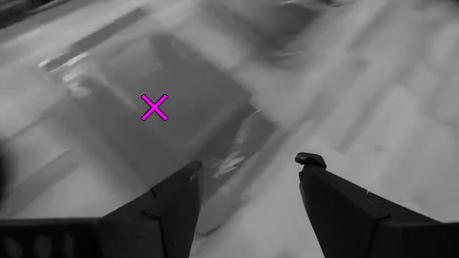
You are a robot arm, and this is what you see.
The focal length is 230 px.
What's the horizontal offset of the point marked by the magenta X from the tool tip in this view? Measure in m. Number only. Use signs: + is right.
-0.087

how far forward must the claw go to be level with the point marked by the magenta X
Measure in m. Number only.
0.129

